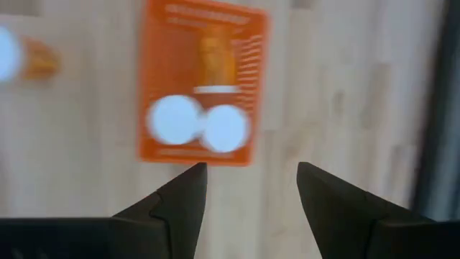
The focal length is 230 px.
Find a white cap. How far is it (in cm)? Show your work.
Position in the image: (11, 43)
Opposite edges: (11, 32), (11, 79)
Apparent size = 79 − 32 = 47 px
Actual size ≈ 3.6 cm
Depth = focal length × actual size / apparent size = 230 × 3.6 / 47 = 17.6 cm
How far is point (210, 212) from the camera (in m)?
0.305
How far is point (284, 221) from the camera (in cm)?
32.9
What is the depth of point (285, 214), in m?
0.327
